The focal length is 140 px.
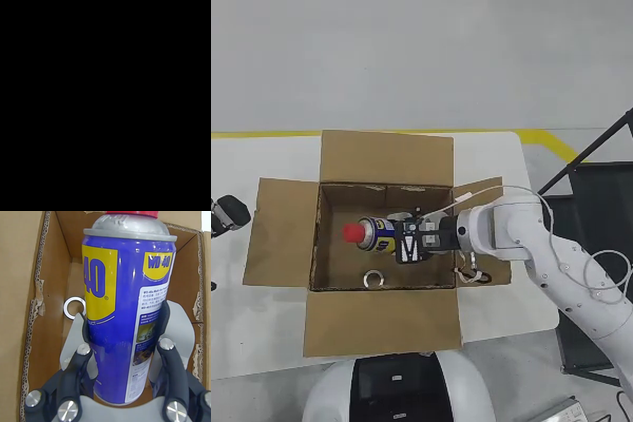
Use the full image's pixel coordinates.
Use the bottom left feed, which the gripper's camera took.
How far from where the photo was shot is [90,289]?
0.324 ft

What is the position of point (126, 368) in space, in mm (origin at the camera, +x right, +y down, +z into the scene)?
(16, 42, 115)

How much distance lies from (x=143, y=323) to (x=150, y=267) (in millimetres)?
38

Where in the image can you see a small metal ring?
(74,307)

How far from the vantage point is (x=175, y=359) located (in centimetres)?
7.4

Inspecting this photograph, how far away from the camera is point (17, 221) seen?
179 mm

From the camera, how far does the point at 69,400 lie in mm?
63

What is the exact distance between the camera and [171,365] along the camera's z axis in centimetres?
7.2

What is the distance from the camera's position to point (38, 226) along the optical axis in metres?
0.18

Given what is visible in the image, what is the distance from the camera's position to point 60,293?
28.6 centimetres

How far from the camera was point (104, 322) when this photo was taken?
0.335 ft

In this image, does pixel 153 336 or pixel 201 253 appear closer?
pixel 153 336

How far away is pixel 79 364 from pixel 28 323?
12.5 cm

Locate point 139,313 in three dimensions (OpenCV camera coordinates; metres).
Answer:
(0.021, -0.002, 0.094)

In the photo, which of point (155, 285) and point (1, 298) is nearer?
point (155, 285)

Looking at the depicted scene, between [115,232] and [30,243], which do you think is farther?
[30,243]

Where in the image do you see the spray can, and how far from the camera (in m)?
(126,281), 0.083 m

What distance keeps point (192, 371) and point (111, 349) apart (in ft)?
0.55

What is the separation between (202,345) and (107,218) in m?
0.20
